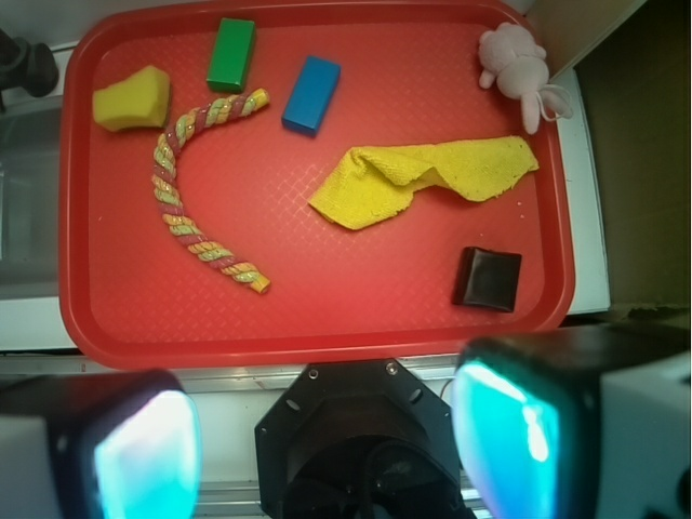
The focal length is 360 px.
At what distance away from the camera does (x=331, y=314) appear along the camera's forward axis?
11.63 inches

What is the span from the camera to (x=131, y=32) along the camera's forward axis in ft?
0.982

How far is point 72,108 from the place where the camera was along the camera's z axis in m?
0.288

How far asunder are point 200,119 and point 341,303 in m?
0.194

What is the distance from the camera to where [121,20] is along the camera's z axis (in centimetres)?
28.9

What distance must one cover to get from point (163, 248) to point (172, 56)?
0.174 meters

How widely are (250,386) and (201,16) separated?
32.2 centimetres

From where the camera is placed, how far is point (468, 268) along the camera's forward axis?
0.922 feet

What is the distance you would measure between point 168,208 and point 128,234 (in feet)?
0.141

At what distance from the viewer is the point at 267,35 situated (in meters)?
0.310

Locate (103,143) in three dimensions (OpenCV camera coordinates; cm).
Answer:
(-19.8, -10.7, 30.1)

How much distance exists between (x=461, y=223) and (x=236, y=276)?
19.3 centimetres

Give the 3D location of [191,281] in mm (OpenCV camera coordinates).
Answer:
(-114, 14, 296)

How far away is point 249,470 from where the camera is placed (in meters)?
0.292

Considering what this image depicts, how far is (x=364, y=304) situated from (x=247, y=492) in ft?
0.611

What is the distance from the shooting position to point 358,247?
0.300 m

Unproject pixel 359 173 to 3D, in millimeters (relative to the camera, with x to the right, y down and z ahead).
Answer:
(25, -74, 288)

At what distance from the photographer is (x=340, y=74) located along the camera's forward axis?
0.299 m
